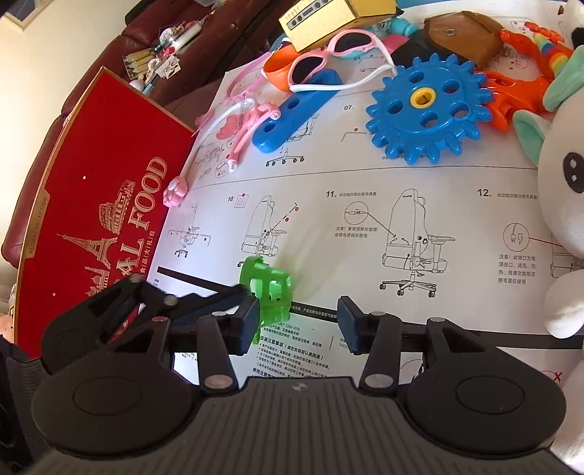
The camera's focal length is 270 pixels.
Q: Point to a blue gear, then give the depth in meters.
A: 425,109, 0.193m
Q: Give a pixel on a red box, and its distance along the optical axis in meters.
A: 90,219, 0.303m
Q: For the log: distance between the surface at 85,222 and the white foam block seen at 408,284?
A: Not visible.
